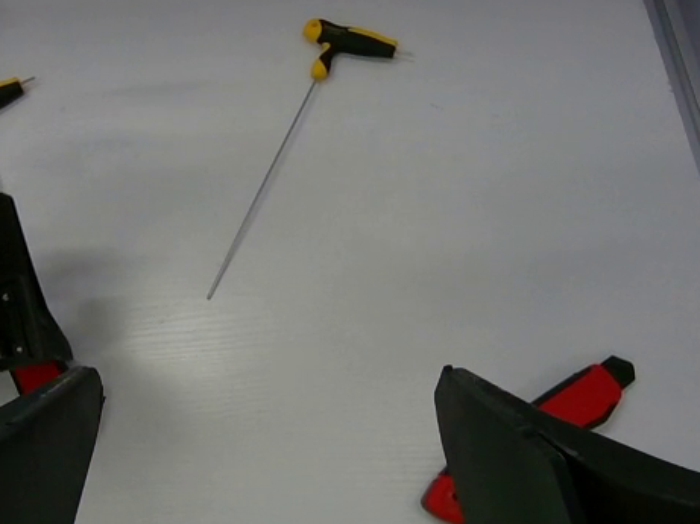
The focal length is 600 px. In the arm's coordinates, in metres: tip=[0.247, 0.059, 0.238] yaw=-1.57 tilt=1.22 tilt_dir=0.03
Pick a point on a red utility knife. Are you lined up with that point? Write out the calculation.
Red utility knife: at (585, 398)
Going straight down, the gripper lands at: (303, 465)
Error right in the image ≈ 0.171 m
Error up in the image ≈ 0.035 m
Image right, in the arm's axes = (cos(yaw), sin(yaw)) = (cos(-1.57), sin(-1.57)) = (0.001, -1.000)
Image up, in the arm's axes = (-sin(yaw), cos(yaw)) = (1.000, 0.001)
Move = error right × image right + error up × image up = 0.171 × (0.001, -1.000) + 0.035 × (1.000, 0.001) = (0.035, -0.171) m
Target = tip + move = (0.247, 0.059) + (0.035, -0.171) = (0.282, -0.112) m
Length of the move = √(0.035² + (-0.171)²) = 0.175 m
Lined up (within 0.02 m)? 0.175 ≥ 0.02, so no
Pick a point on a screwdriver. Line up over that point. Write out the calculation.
Screwdriver: at (336, 40)
Going straight down, the gripper lands at: (303, 465)
Error right in the image ≈ 0.034 m
Error up in the image ≈ 0.323 m
Image right, in the arm's axes = (cos(yaw), sin(yaw)) = (cos(-1.57), sin(-1.57)) = (0.001, -1.000)
Image up, in the arm's axes = (-sin(yaw), cos(yaw)) = (1.000, 0.001)
Move = error right × image right + error up × image up = 0.034 × (0.001, -1.000) + 0.323 × (1.000, 0.001) = (0.323, -0.034) m
Target = tip + move = (0.247, 0.059) + (0.323, -0.034) = (0.570, 0.025) m
Length of the move = √(0.323² + (-0.034)²) = 0.325 m
Lined up to begin with (within 0.02 m)? 0.325 ≥ 0.02, so no
